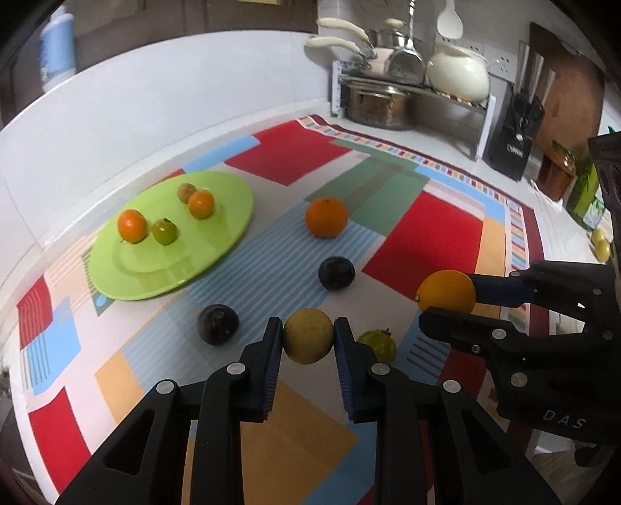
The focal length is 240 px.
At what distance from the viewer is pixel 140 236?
22.3cm

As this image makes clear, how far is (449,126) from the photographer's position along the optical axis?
1.746ft

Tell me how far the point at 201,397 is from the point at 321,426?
89mm

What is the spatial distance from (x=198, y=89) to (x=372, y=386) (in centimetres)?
44.6

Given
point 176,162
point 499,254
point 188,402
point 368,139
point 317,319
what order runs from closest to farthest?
point 188,402
point 317,319
point 499,254
point 176,162
point 368,139

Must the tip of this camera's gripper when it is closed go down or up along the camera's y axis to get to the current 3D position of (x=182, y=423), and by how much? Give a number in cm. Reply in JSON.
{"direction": "down", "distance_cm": 2.1}

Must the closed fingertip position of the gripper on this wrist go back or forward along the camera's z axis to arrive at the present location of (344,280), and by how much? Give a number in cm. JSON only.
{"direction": "forward", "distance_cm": 5.0}

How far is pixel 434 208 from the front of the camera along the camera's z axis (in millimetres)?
271

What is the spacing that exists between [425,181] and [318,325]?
0.312 metres

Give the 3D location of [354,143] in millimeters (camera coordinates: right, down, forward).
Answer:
(90, -231, 415)

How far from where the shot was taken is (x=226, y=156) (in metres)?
0.368

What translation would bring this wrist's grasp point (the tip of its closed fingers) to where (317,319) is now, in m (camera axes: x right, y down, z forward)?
(0.005, -0.007, -0.016)

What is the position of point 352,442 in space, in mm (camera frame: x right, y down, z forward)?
(28, 109, 114)

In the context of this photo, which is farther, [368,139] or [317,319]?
[368,139]

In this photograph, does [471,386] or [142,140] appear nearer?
[471,386]

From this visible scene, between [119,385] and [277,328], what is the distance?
15.3 cm

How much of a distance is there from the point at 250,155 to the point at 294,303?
299 millimetres

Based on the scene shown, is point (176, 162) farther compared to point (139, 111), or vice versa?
point (176, 162)

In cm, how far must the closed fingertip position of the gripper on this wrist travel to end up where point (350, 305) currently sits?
6.1

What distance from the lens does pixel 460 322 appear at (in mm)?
97

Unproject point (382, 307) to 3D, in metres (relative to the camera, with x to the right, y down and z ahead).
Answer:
(0.059, 0.034, 0.180)

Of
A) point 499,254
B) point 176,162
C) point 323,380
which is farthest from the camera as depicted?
point 176,162

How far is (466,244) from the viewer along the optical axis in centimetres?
22.7

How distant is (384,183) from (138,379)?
358mm

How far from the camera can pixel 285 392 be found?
13.8 cm

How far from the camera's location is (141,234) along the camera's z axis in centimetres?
22.4

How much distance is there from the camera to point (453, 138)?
51.8 centimetres
